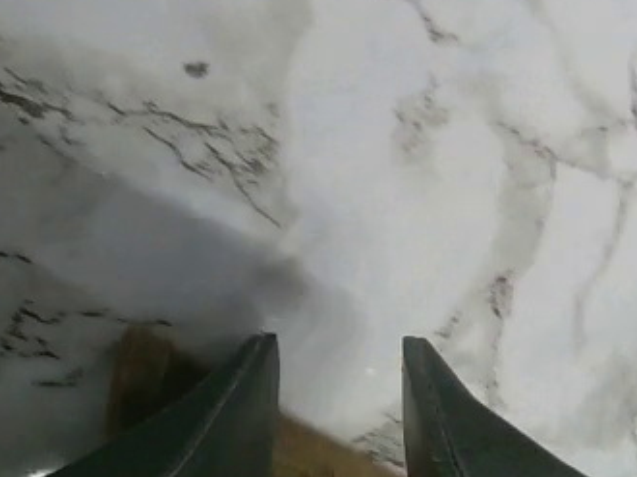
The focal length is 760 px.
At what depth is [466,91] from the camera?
0.546 ft

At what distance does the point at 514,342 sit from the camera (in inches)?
8.22

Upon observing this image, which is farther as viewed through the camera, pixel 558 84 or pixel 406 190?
pixel 558 84

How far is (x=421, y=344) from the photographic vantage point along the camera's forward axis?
5.43 inches

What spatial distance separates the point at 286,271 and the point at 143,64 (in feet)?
0.162

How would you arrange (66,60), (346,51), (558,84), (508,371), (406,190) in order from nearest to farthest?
(66,60) → (346,51) → (406,190) → (558,84) → (508,371)

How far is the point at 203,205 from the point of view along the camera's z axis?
135mm

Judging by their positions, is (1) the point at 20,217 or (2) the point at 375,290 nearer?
(1) the point at 20,217

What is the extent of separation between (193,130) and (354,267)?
49 mm

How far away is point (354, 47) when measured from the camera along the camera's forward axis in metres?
0.144

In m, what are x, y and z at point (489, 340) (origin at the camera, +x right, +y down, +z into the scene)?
(0.046, 0.028, 0.200)

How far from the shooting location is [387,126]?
15.5 cm

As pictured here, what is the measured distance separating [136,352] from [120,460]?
0.161ft

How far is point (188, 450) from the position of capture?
0.090m

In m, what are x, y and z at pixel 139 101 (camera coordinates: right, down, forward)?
(-0.028, -0.022, 0.122)

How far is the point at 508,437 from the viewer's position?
92 millimetres

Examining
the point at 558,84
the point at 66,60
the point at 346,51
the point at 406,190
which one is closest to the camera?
the point at 66,60

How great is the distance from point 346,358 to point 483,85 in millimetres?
69

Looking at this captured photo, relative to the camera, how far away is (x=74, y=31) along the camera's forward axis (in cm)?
11.3

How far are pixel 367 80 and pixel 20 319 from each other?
0.076 metres

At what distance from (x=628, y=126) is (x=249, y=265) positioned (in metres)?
0.128

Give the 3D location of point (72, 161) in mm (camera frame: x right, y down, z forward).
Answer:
(-37, -12, 118)

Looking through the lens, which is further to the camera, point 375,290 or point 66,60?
point 375,290
